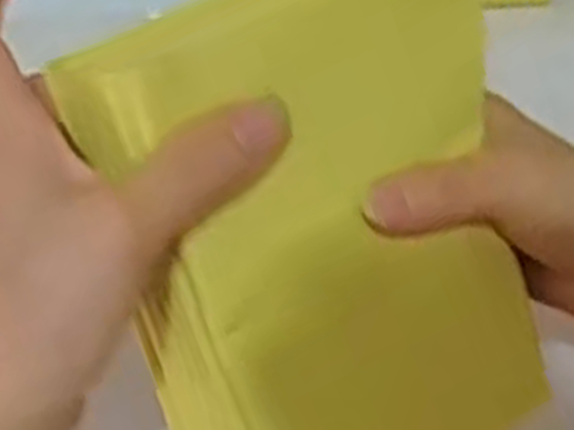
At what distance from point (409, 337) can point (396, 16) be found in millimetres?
100

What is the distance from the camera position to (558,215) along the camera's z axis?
334 millimetres

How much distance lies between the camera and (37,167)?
27.4cm

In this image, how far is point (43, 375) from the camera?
0.826ft

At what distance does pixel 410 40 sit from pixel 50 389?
0.15 m

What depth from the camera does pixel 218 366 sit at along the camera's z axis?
305mm

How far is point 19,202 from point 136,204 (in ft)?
0.10

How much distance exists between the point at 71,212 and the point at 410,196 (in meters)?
0.11

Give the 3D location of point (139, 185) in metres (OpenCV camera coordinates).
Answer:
(-0.036, -0.007, 0.263)

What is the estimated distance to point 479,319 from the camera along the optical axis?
0.35 metres

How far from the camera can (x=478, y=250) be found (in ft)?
1.15

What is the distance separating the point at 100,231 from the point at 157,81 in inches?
1.69

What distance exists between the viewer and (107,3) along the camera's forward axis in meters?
0.59

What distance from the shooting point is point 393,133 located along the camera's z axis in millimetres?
326

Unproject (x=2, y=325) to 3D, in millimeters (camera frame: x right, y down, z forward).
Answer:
(-66, 26, 250)

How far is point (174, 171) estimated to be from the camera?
267 mm

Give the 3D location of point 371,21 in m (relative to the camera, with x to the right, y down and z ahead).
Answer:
(0.024, -0.055, 0.311)
